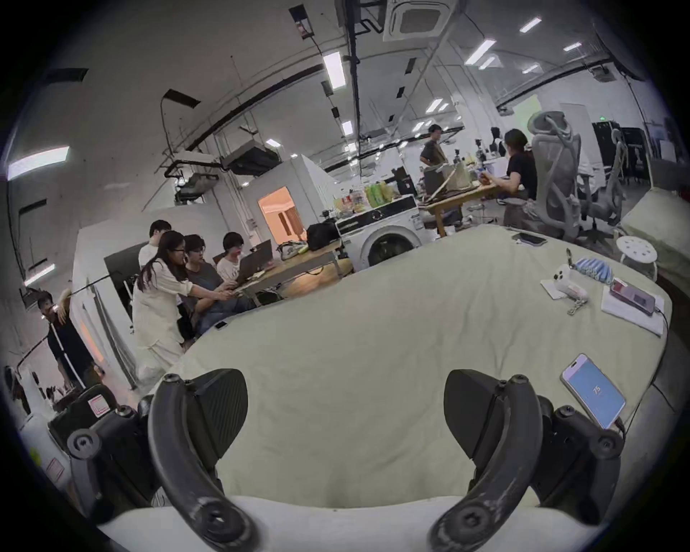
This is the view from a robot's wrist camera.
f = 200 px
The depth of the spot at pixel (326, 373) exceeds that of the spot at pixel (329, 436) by 174 mm.
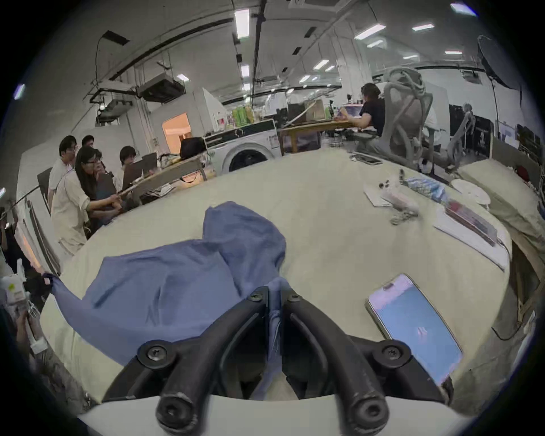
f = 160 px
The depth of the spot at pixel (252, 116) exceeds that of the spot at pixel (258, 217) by 781 mm.
